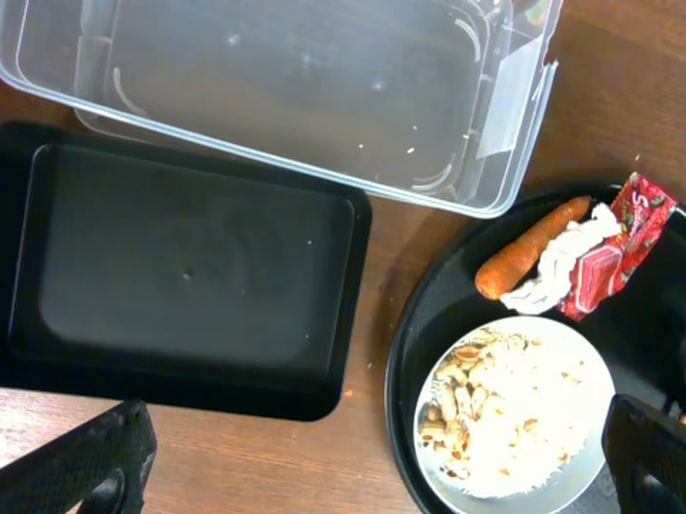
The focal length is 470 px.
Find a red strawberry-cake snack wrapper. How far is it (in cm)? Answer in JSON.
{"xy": [643, 206], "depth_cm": 40.3}
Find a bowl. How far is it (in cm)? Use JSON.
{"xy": [570, 479], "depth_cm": 42.4}
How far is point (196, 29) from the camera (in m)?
0.360
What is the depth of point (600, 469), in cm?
43.7
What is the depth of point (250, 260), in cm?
37.9
